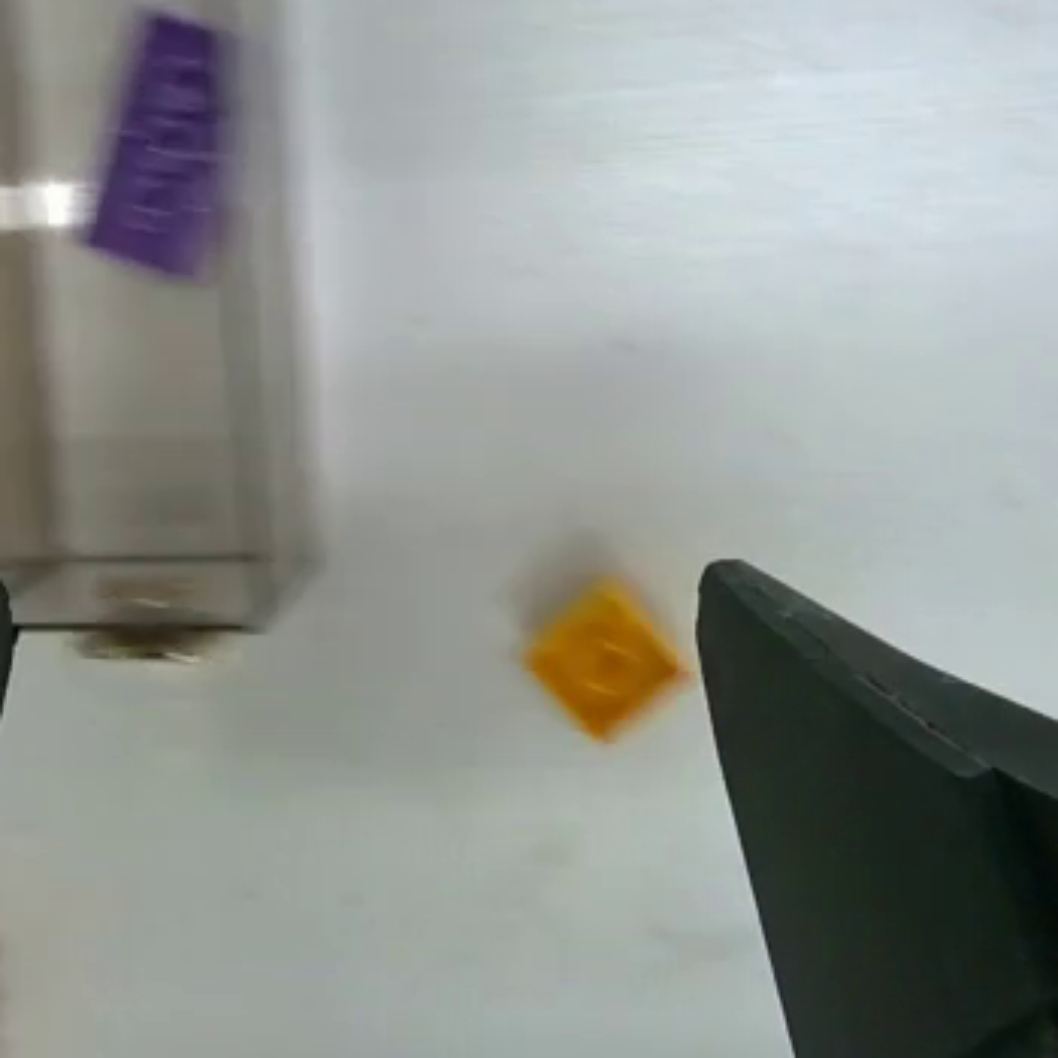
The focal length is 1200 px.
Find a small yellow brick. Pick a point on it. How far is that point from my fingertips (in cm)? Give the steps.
Where the fingertips would meet: at (350, 592), depth: about 14.9 cm
Small yellow brick: at (603, 654), depth: about 30.9 cm
Forward = object depth - fingertip depth = 30.9 - 14.9 = 16.0 cm
Right of the fingertips: about 5.9 cm
Down from the fingertips: about 3.7 cm
Straight-line distance = sqrt(forward^2 + right^2 + down^2) = sqrt(16.0^2 + 5.9^2 + 3.7^2) = 17.4 cm
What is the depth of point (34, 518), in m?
0.349
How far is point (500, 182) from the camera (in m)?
0.315
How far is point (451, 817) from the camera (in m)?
0.341
